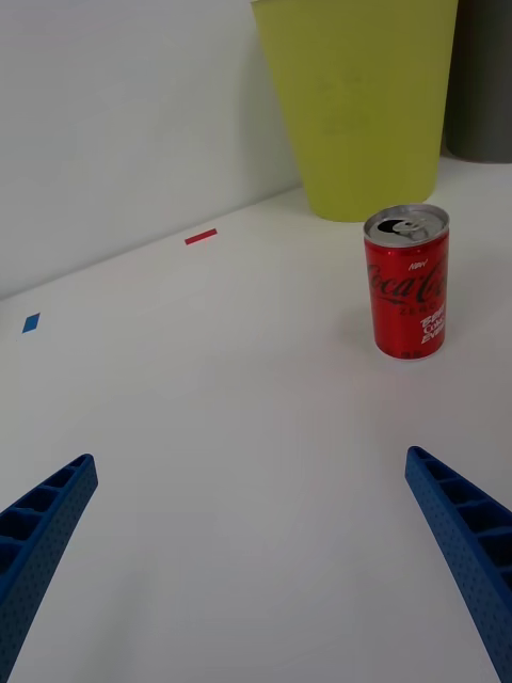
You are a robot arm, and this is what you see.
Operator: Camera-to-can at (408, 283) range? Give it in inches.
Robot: 10.4
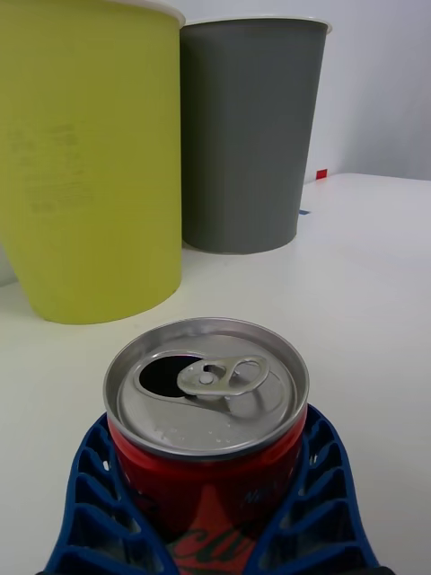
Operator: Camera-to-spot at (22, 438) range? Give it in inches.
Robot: 8.1
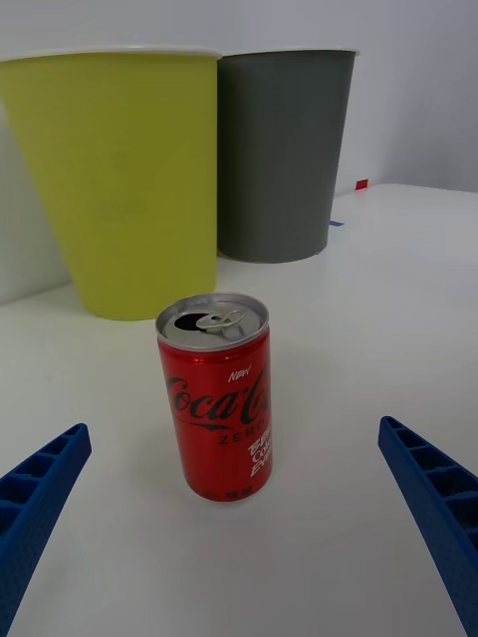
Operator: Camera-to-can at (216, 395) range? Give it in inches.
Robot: 6.7
